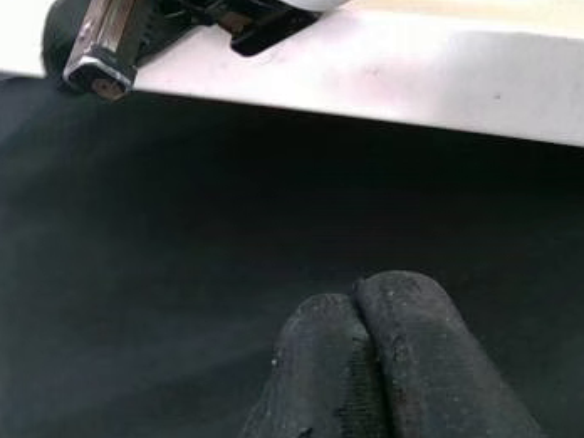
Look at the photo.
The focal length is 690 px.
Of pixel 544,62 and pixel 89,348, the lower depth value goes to pixel 544,62.
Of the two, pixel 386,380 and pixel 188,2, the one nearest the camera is pixel 386,380.
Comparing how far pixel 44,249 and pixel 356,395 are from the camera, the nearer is pixel 356,395.
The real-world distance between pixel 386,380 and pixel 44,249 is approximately 20.6cm.
